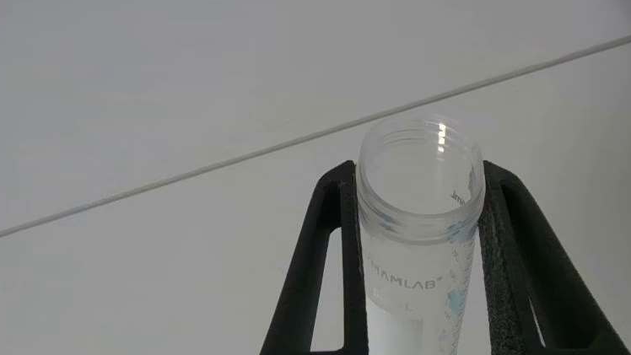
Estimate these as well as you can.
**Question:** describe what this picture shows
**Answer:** An open, clear bottle is held between two black gripper fingers against a plain pale background crossed by a thin diagonal line.

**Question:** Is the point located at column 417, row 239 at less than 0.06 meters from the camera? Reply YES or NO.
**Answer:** NO

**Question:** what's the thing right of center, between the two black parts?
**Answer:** clear bottle with no lid

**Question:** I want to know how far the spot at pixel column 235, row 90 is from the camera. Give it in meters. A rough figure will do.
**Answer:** Approx. 0.51 meters

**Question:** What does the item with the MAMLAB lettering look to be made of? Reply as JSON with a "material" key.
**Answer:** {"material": "clear plastic"}

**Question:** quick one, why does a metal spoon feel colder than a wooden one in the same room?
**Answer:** Metal conducts heat away from your hand faster than wood does.

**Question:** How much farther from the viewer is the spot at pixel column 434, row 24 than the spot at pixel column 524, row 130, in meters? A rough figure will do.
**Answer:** Approx. 0.06 meters

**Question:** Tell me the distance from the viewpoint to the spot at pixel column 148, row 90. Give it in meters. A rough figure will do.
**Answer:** Approx. 0.54 meters

